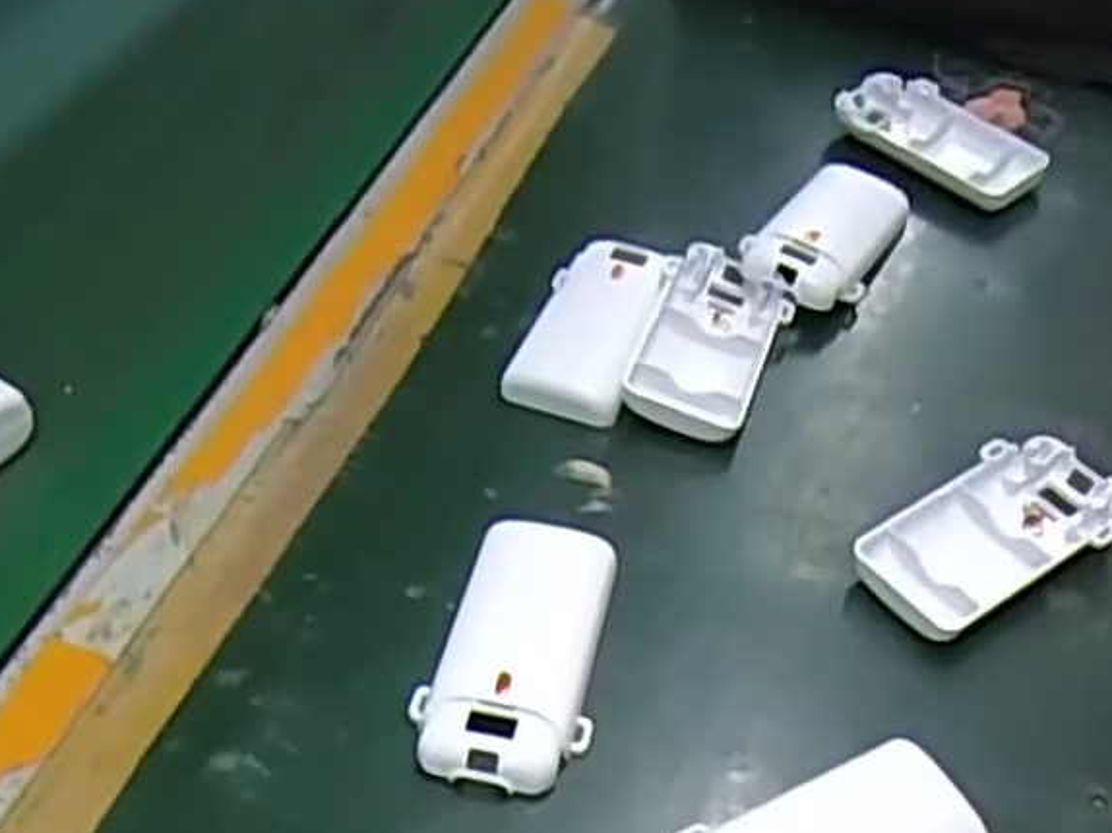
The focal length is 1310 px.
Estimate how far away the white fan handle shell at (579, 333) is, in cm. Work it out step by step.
Edges: (620, 241), (550, 416)
Physical size ~ 7.0 cm
Apparent size = sqrt((620 - 550)**2 + (416 - 241)**2) = 188 px
Distance = focal length * physical size / apparent size = 1310 * 7.0 / 188 = 48.8 cm
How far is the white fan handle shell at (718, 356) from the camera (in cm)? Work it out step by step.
Edges: (739, 264), (663, 429)
Physical size ~ 6.8 cm
Apparent size = sqrt((739 - 663)**2 + (429 - 264)**2) = 182 px
Distance = focal length * physical size / apparent size = 1310 * 6.8 / 182 = 48.9 cm
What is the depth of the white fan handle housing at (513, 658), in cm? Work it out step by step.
Edges: (538, 521), (485, 785)
Physical size ~ 8.2 cm
Apparent size = sqrt((538 - 485)**2 + (785 - 521)**2) = 269 px
Distance = focal length * physical size / apparent size = 1310 * 8.2 / 269 = 39.9 cm
